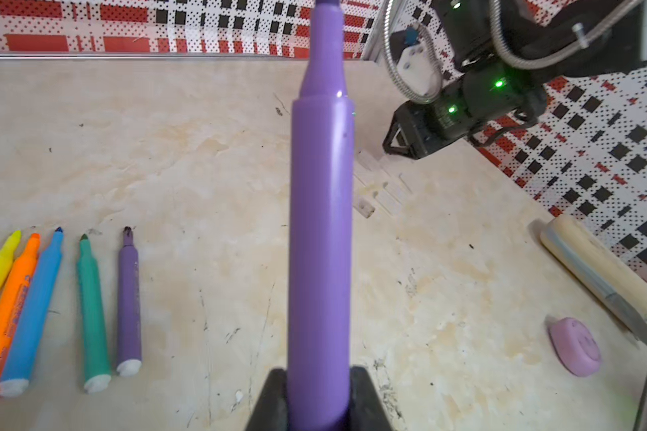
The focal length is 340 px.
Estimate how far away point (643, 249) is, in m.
0.572
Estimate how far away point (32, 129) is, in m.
0.353
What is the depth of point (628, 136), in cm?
55.6
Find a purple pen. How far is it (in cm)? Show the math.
Location: (321, 160)
Endpoints: (290, 239), (351, 240)
Apparent span = √((351 - 290)² + (240 - 239)²) = 61 px
True span ≈ 1.2 cm
Distance = focal length × true span / apparent span = 340 × 1.2 / 61 = 6.7 cm
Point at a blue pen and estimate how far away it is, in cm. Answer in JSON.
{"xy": [16, 373], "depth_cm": 20.9}
